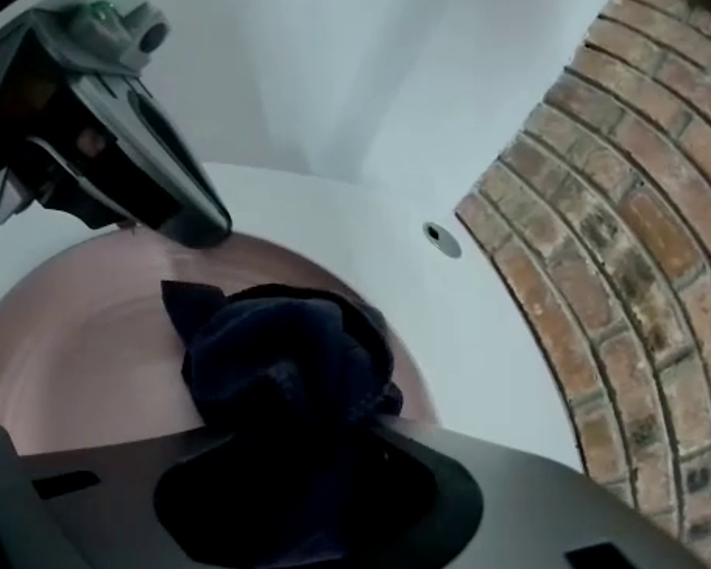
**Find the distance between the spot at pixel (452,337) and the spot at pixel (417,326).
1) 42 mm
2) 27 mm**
1

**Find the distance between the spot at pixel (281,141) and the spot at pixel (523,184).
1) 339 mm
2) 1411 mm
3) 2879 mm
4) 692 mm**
1

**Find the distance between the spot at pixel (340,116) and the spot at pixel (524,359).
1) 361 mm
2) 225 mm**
1

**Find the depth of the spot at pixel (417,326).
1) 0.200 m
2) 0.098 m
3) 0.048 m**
1

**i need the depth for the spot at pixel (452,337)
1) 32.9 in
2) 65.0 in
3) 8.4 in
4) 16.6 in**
3

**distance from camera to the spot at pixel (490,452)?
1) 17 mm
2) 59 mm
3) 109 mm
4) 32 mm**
2

